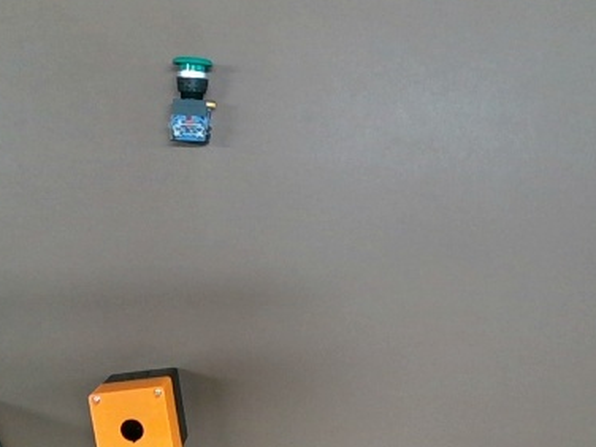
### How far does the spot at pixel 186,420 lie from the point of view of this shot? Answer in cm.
around 62.9cm

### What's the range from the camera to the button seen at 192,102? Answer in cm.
around 58.6cm

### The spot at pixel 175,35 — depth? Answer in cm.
around 60.2cm

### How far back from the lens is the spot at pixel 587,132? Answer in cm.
around 59.5cm

